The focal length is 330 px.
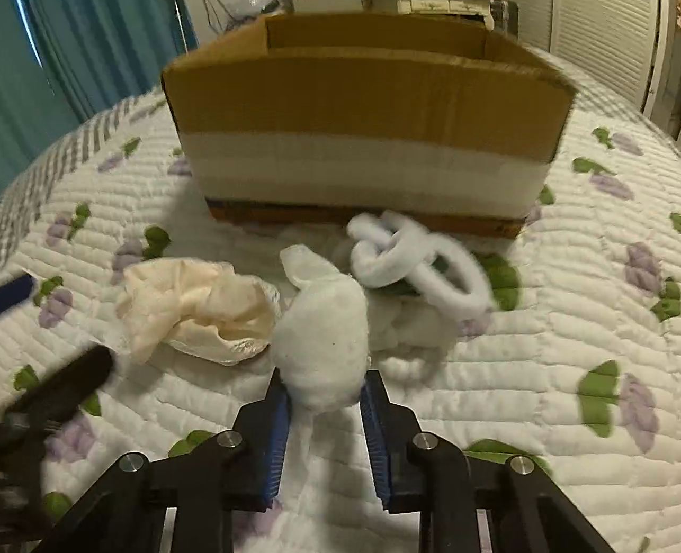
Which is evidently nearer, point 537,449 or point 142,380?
point 537,449

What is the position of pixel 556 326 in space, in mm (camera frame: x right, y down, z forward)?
(112, 24, 141)

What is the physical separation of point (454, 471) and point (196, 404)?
128mm

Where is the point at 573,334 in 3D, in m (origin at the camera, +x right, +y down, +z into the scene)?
(0.122, 0.028, 0.137)

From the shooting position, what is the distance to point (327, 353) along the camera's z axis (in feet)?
0.340

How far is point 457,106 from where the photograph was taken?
4.99 inches

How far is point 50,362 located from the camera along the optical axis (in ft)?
0.545

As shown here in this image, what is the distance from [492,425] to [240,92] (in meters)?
0.187

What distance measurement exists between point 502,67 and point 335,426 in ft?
0.572

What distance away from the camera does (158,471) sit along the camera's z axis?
0.060 metres

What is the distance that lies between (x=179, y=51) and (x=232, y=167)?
2090mm

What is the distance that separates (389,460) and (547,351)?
11.1 cm

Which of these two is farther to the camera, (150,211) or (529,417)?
(150,211)

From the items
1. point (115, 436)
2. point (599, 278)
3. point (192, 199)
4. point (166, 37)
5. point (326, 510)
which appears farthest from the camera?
point (166, 37)

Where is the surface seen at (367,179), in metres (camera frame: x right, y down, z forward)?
(0.014, -0.051, 0.165)

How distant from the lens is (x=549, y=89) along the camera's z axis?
0.110 meters

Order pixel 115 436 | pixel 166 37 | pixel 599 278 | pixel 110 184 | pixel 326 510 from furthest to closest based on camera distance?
pixel 166 37
pixel 110 184
pixel 599 278
pixel 115 436
pixel 326 510

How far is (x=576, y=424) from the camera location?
107mm

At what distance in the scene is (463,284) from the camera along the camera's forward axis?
13.3 centimetres

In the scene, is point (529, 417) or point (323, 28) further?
point (323, 28)

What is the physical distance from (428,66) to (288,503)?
0.616 ft

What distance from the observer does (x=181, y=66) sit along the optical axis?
0.123 m

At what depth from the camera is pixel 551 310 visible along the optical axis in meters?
0.148
